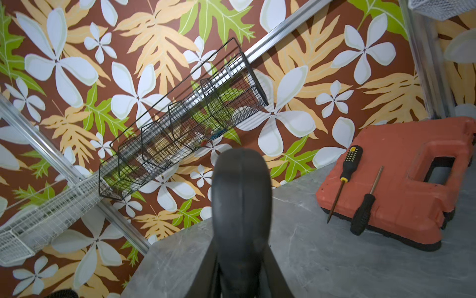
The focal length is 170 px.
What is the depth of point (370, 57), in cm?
43.9
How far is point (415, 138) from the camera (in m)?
0.343
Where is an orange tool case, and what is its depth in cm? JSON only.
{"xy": [414, 205], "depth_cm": 25.5}
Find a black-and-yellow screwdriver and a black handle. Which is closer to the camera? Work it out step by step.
Black-and-yellow screwdriver: pixel (354, 154), depth ~ 37.7 cm
Black handle: pixel (361, 218), depth ~ 27.4 cm
Compare the depths: 27.4 < 37.7
Closer: black handle
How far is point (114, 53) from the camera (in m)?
0.508
